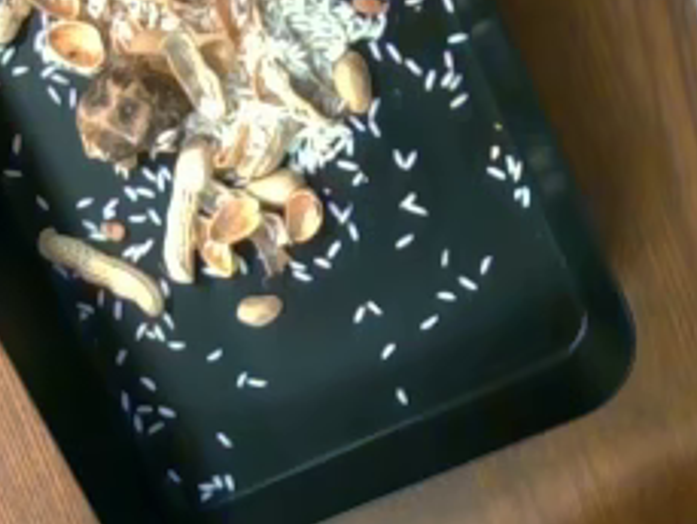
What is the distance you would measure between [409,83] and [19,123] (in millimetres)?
137

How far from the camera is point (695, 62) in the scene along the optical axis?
12.94 inches

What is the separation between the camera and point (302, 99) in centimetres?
34.2

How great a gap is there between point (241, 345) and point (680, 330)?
15.5 centimetres

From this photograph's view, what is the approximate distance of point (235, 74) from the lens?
1.129 ft

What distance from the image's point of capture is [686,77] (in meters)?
0.330

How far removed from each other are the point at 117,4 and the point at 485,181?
13.8 cm

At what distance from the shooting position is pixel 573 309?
34.2 cm

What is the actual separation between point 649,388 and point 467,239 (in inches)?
3.29

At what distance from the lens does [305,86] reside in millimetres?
342

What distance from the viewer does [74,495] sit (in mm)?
372

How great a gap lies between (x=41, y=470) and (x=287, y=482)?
0.312 feet

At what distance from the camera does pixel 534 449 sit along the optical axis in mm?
351

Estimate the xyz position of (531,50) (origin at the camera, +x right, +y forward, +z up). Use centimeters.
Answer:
(6.1, 33.5, 7.0)

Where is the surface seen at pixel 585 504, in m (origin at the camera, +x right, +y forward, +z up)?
(0.087, 0.351, -0.088)

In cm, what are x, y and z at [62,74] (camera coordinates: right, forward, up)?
(-9.8, 35.1, 6.4)

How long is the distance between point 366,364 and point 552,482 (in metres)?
0.080

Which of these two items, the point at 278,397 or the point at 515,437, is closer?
the point at 515,437

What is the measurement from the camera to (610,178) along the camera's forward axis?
1.104 feet

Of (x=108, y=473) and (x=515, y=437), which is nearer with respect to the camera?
(x=515, y=437)
